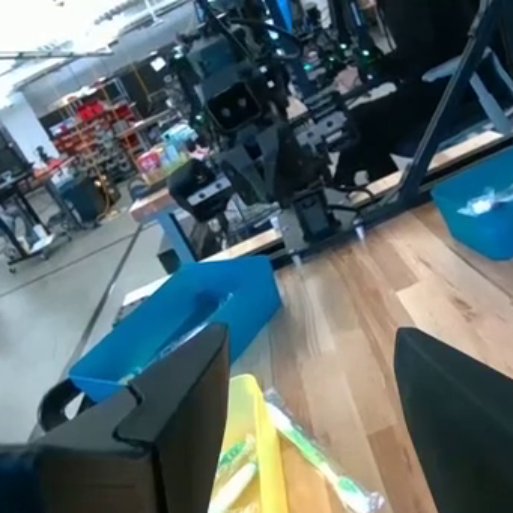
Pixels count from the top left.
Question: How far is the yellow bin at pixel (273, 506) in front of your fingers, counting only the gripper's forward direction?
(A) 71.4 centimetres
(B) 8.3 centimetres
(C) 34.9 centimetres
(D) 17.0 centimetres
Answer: D

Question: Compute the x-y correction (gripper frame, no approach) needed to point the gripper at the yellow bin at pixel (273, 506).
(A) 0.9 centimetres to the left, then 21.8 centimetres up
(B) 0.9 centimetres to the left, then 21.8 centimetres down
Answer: B

